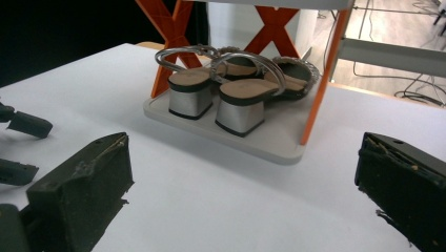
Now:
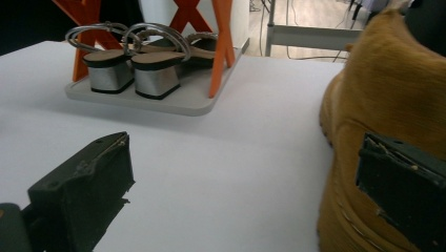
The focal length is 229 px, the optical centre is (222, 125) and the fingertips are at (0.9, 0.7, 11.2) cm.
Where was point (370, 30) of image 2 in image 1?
out of view
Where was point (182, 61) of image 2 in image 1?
[273, 95]
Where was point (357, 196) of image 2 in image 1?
out of view
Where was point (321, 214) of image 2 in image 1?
out of view
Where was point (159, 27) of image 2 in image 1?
[254, 57]
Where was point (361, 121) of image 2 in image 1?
out of view
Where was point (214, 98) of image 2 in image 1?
[305, 145]
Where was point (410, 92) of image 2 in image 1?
out of view
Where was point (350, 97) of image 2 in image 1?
out of view
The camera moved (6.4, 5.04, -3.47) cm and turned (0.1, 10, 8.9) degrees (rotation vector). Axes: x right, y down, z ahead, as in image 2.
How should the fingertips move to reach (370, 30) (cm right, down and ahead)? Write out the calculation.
Match in image 1: out of view, so can't triangulate
Depth ≈ 13.3 cm
Right of the camera = (x - centre x) · depth / focal length = (370 - 222) · 13.3 / 229 = 8.6 cm
Down from the camera = (y - centre y) · depth / focal length = (30 - 125) · 13.3 / 229 = -5.5 cm
Offset = (right, down, depth) - fingertips = (8.6, -5.5, 13.3) - (0.9, 0.7, 11.2) = (7.7, -6.2, 2.1) cm
Between the fingers? no
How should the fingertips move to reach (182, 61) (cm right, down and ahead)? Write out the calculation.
Match in image 1: (273, 95)
Lens distortion: small
Corrected for the turn = (273, 95) rotated by (-0.1, -10, -8.9) degrees = (227, 92)
Shift in x = 227 - 182 = 45 px
Pixels from centre = 227 - 222 = 5 px
Depth = (focal length · move right - pixels from centre · move ahead) / shift = (229 · 6.4 - 5 · (-3.47)) / 45 = (1465.6 - (-17.35)) / 45 = 1482.95 / 45 = 33.0 cm
Right of the camera = (x - centre x) · depth / focal length = (182 - 222) · 33.0 / 229 = -5.8 cm
Down from the camera = (y - centre y) · depth / focal length = (61 - 125) · 33.0 / 229 = -9.2 cm
Offset = (right, down, depth) - fingertips = (-5.8, -9.2, 33.0) - (0.9, 0.7, 11.2) = (-6.7, -9.9, 21.8) cm
Between the fingers? no
